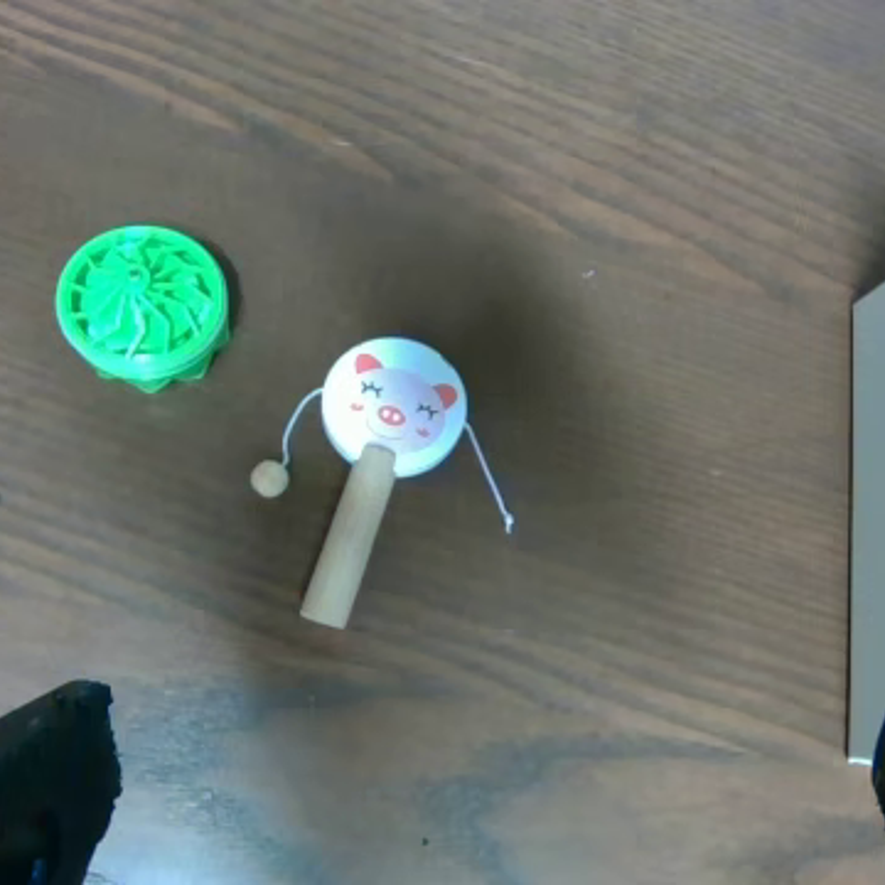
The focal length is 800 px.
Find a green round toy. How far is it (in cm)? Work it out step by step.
Pixel: (143, 286)
Edges: (57, 309), (227, 309)
Size in pixels = 227 - 57 = 170 px
Actual size: about 5.1 cm
Distance from the camera = focal length * actual size / size in pixels = 800 * 5.1 / 170 = 24.0 cm
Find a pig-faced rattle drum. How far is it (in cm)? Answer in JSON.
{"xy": [394, 397], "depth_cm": 27.5}
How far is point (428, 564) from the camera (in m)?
0.272
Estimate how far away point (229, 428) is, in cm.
27.1
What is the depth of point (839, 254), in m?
0.349
